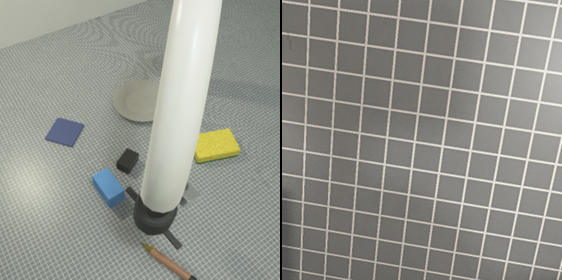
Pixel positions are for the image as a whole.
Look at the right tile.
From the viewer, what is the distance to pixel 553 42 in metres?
0.104

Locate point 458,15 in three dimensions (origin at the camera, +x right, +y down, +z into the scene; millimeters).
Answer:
(10, -34, 107)

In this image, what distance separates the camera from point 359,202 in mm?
123

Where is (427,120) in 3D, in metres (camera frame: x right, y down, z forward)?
(0.002, -0.006, 0.114)

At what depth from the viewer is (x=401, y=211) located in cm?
12.1

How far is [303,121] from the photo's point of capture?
0.396 ft

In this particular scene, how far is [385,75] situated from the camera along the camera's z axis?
0.114 m

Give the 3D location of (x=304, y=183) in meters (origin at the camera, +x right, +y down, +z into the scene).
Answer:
(-0.038, 0.014, 0.125)

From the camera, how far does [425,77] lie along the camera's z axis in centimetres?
11.2

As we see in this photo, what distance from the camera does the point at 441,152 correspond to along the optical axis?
115mm

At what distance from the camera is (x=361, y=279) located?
0.128 m

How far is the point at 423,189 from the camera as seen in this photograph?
11.8 centimetres
